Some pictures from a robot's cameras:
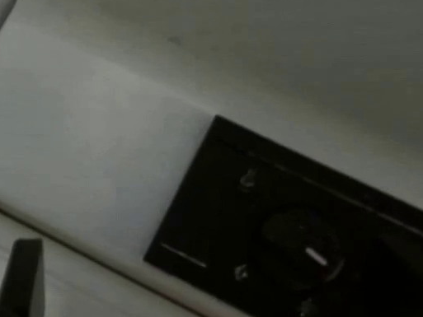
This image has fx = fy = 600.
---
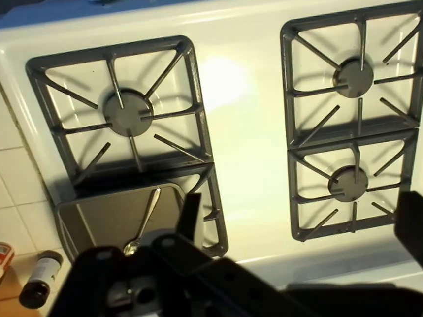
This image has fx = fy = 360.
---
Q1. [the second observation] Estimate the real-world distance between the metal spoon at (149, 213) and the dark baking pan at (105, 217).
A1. 3.2 in.

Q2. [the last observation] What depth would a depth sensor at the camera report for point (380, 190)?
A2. 29.3 in.

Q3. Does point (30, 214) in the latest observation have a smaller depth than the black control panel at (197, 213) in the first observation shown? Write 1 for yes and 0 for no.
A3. 0

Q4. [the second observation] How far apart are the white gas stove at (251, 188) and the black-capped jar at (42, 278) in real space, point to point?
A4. 16.6 in.

